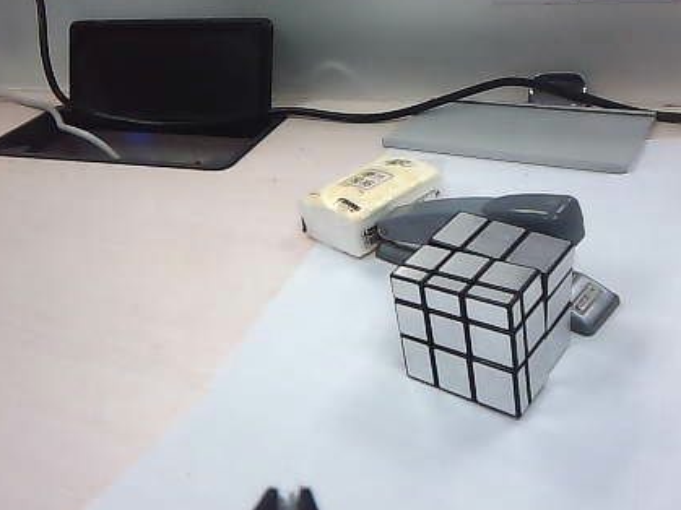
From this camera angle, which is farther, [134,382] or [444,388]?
[134,382]

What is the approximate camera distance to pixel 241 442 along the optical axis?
32.7 cm

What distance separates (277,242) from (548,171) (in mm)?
191

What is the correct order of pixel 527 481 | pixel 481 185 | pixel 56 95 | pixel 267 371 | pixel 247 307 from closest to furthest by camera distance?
pixel 527 481 < pixel 267 371 < pixel 247 307 < pixel 481 185 < pixel 56 95

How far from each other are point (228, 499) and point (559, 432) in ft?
0.45

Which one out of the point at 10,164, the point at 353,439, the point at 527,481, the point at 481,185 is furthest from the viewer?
the point at 10,164

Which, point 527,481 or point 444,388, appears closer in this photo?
point 527,481

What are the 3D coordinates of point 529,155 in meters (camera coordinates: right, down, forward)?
(0.132, -0.070, 0.513)

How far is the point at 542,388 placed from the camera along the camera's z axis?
32.8 centimetres

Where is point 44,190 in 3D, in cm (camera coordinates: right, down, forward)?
(-23.2, -5.1, 58.5)

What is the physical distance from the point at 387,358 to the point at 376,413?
0.04 metres

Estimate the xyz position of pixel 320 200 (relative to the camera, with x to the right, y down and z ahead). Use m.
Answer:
(-0.012, -0.033, 0.445)

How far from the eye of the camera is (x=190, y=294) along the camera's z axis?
43.2cm

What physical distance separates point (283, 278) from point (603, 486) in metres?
0.21

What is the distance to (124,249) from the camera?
48.8 centimetres

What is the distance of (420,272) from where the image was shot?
31.3 centimetres

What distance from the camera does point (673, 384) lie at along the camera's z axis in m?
0.32

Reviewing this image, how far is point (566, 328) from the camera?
0.34m

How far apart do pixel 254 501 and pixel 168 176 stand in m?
0.34

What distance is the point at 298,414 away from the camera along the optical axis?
33.6 centimetres

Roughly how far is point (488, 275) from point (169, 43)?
18.85 inches

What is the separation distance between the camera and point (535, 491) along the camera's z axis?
28.4 centimetres

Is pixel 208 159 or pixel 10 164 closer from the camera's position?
pixel 208 159
